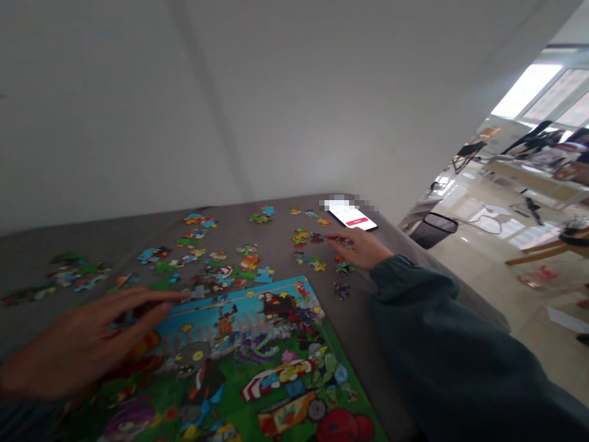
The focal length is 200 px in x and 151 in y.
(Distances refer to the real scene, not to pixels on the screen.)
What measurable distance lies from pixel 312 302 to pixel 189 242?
0.834 feet

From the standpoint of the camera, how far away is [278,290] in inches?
12.27

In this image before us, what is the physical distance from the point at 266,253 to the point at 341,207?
24.8cm

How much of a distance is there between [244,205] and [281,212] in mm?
89

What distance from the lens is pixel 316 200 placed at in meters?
0.540

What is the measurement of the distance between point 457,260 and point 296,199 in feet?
5.693

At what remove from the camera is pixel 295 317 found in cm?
27.6

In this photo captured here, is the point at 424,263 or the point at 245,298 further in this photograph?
the point at 424,263

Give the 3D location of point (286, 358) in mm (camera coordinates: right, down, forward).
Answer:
(-7, 215, 233)

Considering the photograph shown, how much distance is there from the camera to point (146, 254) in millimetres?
350

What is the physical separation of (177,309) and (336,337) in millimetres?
214

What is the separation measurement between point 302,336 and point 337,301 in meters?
0.078

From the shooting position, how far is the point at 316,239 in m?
0.402

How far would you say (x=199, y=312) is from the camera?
28.0cm

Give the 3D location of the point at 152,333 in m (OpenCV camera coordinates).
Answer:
(-0.163, 0.177, 0.258)

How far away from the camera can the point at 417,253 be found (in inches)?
15.72

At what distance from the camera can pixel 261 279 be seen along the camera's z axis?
32.7 centimetres

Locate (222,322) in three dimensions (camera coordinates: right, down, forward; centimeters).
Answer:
(-8.9, 17.5, 26.8)

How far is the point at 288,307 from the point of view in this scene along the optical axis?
0.288 m
